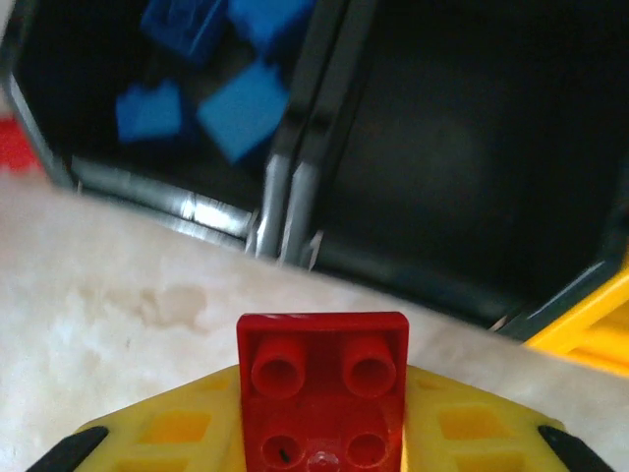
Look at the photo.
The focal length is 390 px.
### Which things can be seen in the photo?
There are yellow gripper fingers, a red brick, blue bricks, two black bins, and some red and yellow objects at the edges.

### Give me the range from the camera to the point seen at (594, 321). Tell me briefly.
The depth is 15.3 centimetres.

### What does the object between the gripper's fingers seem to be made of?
Shiny hard plastic

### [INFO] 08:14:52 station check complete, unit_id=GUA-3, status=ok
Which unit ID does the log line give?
The log line gives the unit ID GUA-3.

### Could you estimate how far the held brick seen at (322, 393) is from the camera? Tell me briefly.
Looks like 7.4 centimetres.

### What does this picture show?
A yellow gripper holds a red toy brick over a pale surface, near two black bins, one of which has blue bricks in it.

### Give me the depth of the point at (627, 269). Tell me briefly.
The depth is 13.2 centimetres.

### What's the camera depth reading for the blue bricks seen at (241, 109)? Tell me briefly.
The blue bricks seen at (241, 109) sit about 18.4 centimetres away.

